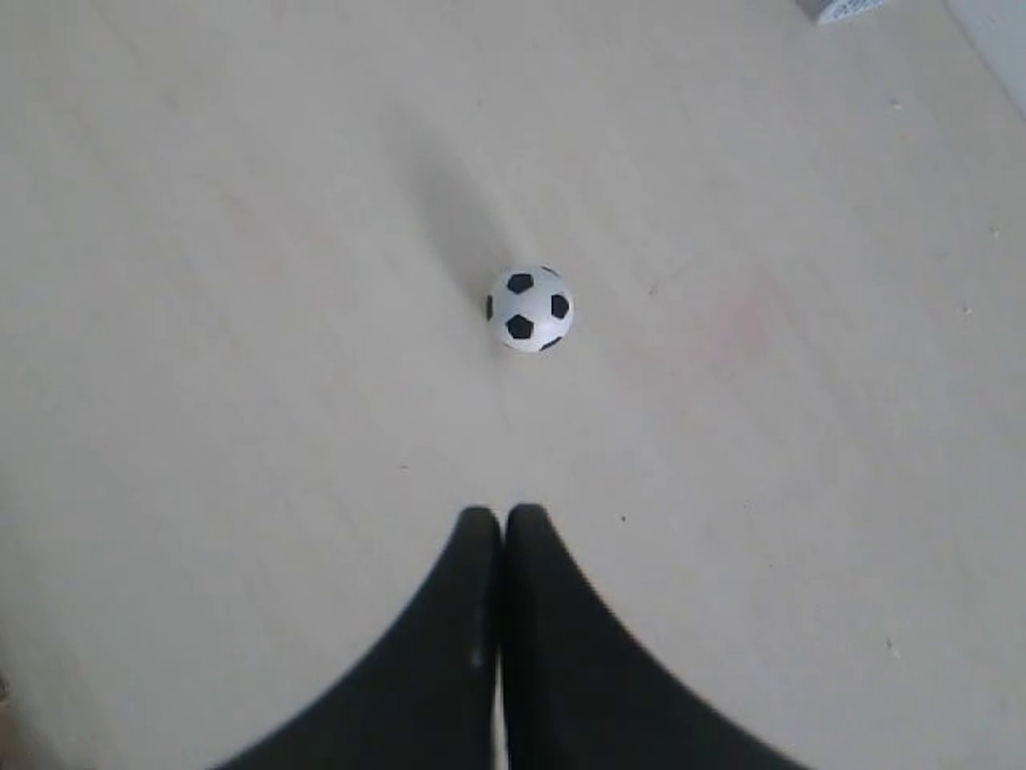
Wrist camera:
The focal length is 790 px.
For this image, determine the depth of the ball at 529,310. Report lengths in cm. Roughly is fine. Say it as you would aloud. Thirty centimetres
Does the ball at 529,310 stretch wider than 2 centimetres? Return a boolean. True
